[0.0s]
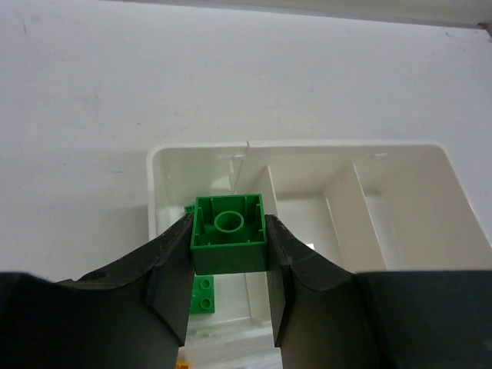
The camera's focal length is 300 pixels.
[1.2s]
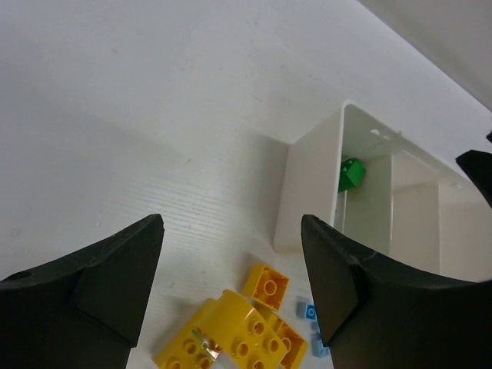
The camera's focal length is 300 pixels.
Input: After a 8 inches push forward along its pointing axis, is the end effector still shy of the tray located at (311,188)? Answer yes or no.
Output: No.
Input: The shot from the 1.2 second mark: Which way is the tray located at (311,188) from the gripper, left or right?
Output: Right.
